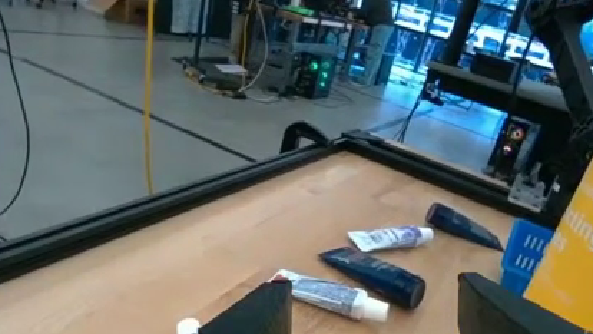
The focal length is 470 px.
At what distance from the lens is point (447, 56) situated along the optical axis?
50.88 inches

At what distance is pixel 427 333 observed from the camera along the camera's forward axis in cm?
37.0

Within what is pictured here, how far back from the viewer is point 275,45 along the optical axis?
5182 mm

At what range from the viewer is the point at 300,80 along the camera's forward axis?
5.293 m

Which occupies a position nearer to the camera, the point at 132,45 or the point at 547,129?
the point at 547,129

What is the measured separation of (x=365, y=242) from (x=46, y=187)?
2.093m

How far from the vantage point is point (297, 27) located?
4956 mm

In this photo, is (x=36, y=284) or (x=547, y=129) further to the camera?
(x=547, y=129)

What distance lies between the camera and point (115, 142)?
283.6 centimetres

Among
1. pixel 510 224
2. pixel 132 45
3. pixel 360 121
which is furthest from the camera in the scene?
pixel 132 45

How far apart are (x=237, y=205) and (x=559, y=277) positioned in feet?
1.086

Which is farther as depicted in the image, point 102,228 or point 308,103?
point 308,103

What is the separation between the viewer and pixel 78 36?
530.8cm

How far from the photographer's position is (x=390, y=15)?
471.7cm

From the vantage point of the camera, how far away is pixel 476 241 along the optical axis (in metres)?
0.562

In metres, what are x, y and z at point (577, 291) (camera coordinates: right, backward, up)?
(0.176, -0.271, -0.077)

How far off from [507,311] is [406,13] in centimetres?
505.4

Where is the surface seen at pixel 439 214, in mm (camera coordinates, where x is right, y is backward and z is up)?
(181, -574, -60)

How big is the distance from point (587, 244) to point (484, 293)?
23.0 cm

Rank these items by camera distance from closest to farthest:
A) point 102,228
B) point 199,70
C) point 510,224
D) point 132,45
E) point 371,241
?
point 102,228, point 371,241, point 510,224, point 199,70, point 132,45

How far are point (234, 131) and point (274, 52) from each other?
1.898 metres

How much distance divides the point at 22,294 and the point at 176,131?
10.015ft

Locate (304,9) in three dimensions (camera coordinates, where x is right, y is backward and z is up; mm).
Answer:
(87, -4656, 1521)
